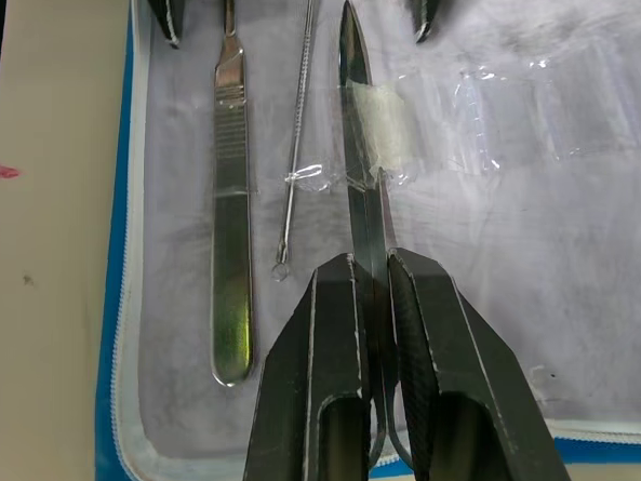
camera-to-flat handle at pixel (231, 199) distance (centimeters) = 11.2
the thin probe at pixel (299, 123) observed depth (centimeters) = 11.6
farther from lens, the spot at (255, 226) or the spot at (104, 36) = spot at (104, 36)
true distance the thin probe at pixel (299, 123) to the flat handle at pixel (231, 199) (centimeters) = 2.8
est. distance the spot at (277, 117) to the spot at (255, 226) (centimeters) = 3.1
dist the spot at (221, 298) to the spot at (104, 36) (centimeters) = 9.2
the spot at (519, 147) depth value (centimeters) = 11.2
sensor-to-spot at (221, 298) distance (centimeters) = 10.6
